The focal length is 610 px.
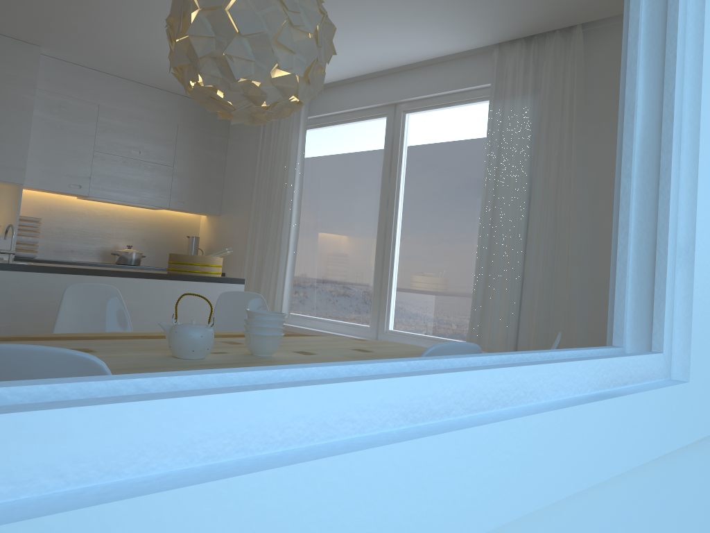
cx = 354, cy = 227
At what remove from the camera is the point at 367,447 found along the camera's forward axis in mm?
296

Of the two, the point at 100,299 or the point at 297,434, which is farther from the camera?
the point at 100,299

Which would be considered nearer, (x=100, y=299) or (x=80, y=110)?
(x=100, y=299)

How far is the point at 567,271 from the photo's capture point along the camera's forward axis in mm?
3711

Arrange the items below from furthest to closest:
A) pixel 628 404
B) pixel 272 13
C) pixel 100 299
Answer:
pixel 100 299 → pixel 272 13 → pixel 628 404

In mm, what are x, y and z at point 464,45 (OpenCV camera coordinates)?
(765, -1275, 4297)

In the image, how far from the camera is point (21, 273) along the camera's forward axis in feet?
10.9

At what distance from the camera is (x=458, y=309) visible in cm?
441

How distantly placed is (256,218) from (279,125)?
3.02 ft

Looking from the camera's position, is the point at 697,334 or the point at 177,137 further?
the point at 177,137

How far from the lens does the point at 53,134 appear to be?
17.5 ft

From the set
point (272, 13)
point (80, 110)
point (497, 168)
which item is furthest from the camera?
point (80, 110)

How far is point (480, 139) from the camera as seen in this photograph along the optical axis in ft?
14.6

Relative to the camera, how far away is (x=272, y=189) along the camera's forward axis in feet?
19.0

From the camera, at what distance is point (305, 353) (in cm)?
238

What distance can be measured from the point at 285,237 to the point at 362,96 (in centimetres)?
145

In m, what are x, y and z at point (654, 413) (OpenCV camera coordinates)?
(0.28, 0.17, 0.57)

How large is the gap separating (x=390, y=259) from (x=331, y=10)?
195cm

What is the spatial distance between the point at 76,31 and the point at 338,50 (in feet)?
6.57

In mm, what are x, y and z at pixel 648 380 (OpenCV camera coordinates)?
(290, 151, 606)

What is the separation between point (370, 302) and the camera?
5.02 metres

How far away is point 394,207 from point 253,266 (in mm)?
1684

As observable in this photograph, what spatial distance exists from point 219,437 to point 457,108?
455 cm
